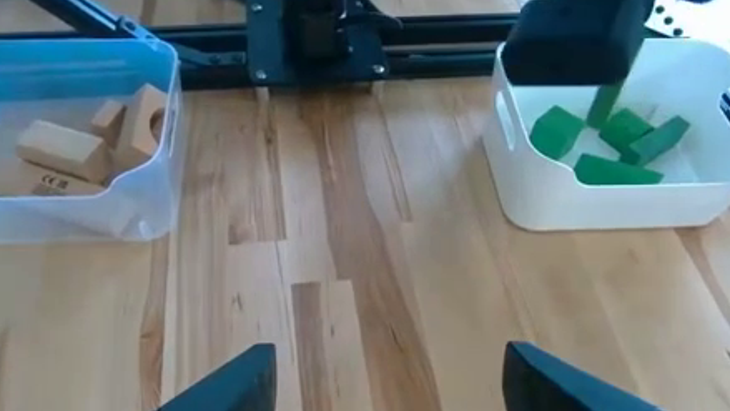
If the green bar block located at (557,127) were stacked directly on top of the plain wood block located at (55,147), which way would the green bar block located at (557,127) have to shift sideways in the image: right or left?
left
If an outpainting tool extended the scene outward past the plain wood block located at (55,147), away from the green bar block located at (557,127), which border would grow, right or left?
left
